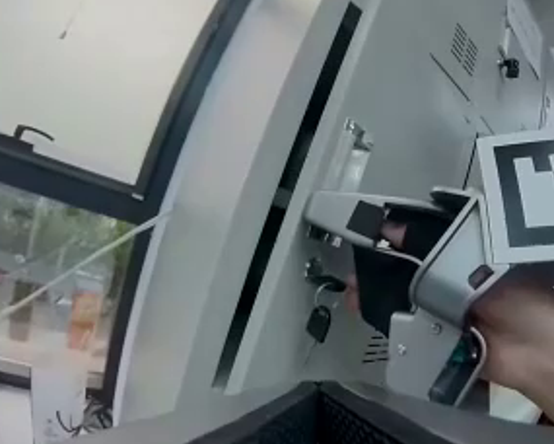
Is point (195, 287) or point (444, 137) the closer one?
point (195, 287)

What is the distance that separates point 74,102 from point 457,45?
93.8 cm

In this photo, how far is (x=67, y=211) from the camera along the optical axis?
0.790m

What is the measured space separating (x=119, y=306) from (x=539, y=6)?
2.453 m

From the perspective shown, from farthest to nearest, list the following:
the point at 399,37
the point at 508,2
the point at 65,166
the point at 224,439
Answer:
the point at 65,166 → the point at 508,2 → the point at 399,37 → the point at 224,439

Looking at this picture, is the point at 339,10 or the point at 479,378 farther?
the point at 339,10

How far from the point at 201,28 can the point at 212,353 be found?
0.995m

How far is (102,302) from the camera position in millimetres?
846

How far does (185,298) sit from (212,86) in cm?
75.1

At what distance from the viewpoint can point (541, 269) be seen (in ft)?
0.319

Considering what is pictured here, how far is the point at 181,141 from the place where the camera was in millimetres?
875

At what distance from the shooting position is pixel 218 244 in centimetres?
25.5

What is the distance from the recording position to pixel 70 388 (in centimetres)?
57.9

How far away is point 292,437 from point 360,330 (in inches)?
9.94

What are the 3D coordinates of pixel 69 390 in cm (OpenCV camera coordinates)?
(-50.9, 39.0, 57.4)

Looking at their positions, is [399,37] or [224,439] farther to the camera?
[399,37]

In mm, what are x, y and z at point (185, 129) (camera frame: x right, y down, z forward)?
(-281, -282, 876)

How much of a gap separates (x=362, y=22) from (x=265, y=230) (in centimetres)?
24.9

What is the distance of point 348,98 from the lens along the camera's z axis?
0.278 m

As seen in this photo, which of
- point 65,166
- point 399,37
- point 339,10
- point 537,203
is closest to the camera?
point 537,203

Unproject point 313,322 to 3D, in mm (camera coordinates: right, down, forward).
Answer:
(34, 95, 265)

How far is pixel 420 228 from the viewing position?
147mm

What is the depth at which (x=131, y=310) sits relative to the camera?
2.812 feet
